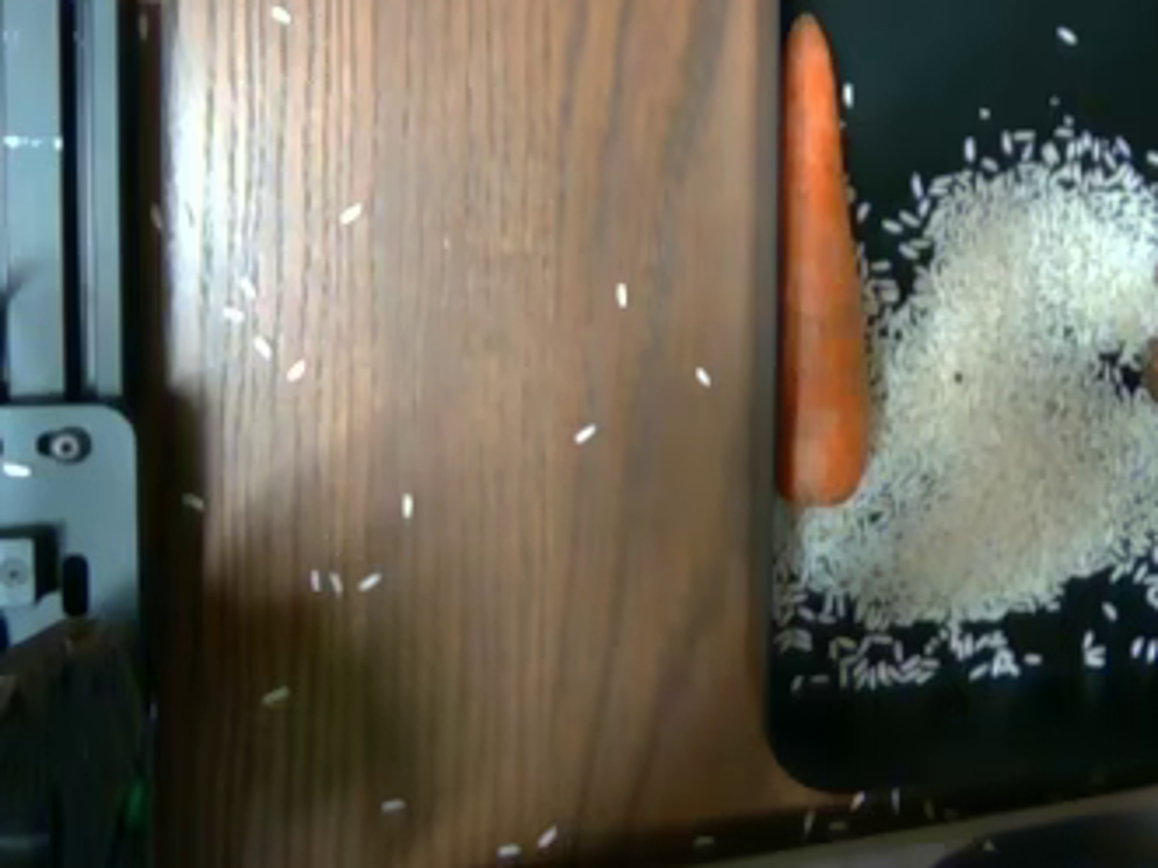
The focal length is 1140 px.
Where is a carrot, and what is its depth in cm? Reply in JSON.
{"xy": [823, 309], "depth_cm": 31.1}
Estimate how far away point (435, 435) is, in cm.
31.7
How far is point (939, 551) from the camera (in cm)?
34.8
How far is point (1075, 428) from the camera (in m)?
0.355
